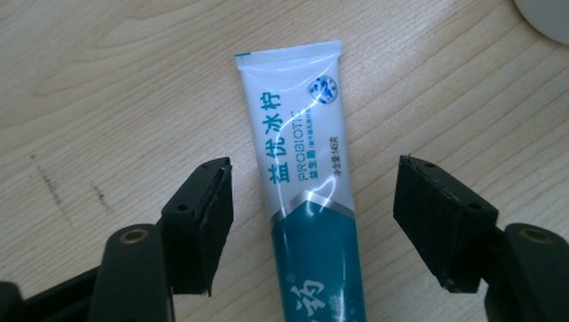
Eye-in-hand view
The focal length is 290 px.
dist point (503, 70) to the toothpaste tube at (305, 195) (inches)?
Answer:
4 in
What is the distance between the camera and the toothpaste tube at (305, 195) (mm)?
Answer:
117 mm
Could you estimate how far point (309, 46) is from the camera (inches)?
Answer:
5 in
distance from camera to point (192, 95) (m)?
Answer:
0.14 m
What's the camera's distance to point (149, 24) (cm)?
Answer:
14 cm
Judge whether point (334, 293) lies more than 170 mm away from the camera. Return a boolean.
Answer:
false
